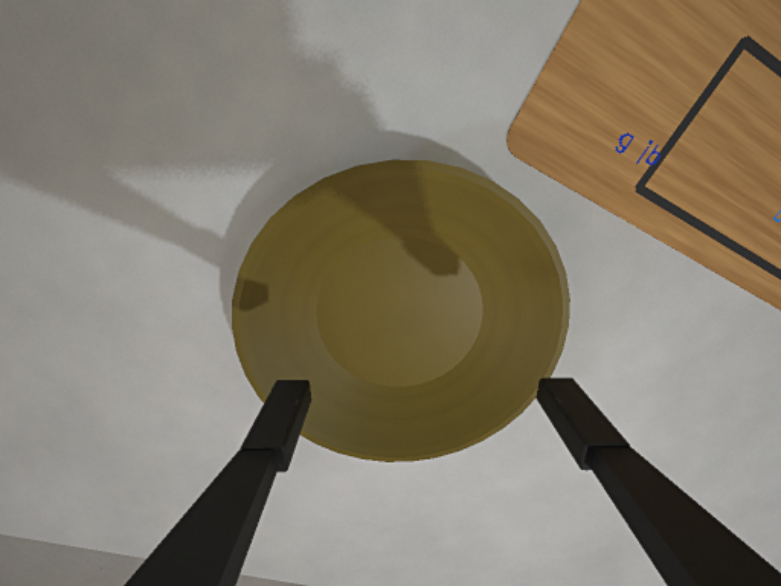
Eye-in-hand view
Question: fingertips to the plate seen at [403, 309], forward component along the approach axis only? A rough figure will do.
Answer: Something like 6 centimeters.

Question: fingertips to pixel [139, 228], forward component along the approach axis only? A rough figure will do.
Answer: Something like 6 centimeters.

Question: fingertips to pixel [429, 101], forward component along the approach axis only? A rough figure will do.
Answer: Something like 6 centimeters.

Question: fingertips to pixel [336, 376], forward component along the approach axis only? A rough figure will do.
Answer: Something like 6 centimeters.

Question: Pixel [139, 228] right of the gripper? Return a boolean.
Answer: False

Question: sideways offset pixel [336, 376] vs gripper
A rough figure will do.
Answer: Should be 4 centimeters left.

